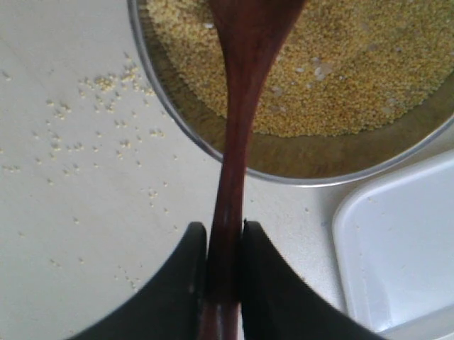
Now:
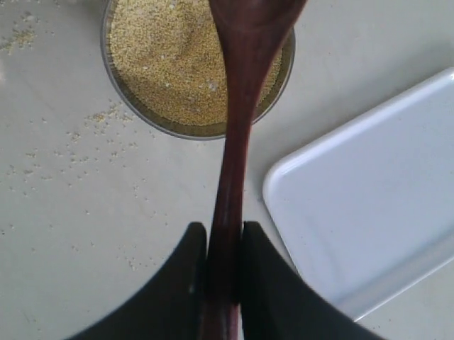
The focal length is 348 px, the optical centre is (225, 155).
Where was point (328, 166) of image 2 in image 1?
[430, 191]
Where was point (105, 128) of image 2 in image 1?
[113, 102]
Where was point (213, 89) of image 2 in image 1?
[320, 77]
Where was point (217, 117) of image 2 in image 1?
[311, 126]
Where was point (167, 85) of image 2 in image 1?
hidden
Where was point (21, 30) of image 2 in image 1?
out of view
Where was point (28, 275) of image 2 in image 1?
out of view
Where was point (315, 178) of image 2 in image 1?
[406, 204]
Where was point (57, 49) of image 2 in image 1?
out of view
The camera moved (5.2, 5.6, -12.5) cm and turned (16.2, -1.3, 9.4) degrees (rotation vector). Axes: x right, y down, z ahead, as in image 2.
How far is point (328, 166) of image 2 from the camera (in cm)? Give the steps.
In image 1: (430, 191)
Lens distortion: small
Corrected for the turn = (430, 191) rotated by (-16.2, 1.3, -9.4) degrees = (465, 258)
Parallax in x = 465 - 328 = 137 px
Pixels from centre = 465 - 225 = 240 px
Depth = (focal length · move right - pixels from centre · move ahead) / parallax = (348 · 5.2 - 240 · (-12.5)) / 137 = (1809.6 - (-3000)) / 137 = 4809.6 / 137 = 35.1 cm
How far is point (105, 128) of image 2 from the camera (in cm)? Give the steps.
In image 1: (113, 102)
Lens distortion: small
Corrected for the turn = (113, 102) rotated by (-16.2, 1.3, -9.4) degrees = (122, 219)
Parallax in y = 219 - 128 = 91 px
Pixels from centre = 219 - 155 = 64 px
Depth = (focal length · move down - pixels from centre · move ahead) / parallax = (348 · 5.6 - 64 · (-12.5)) / 91 = (1948.8 - (-800)) / 91 = 2748.8 / 91 = 30.2 cm
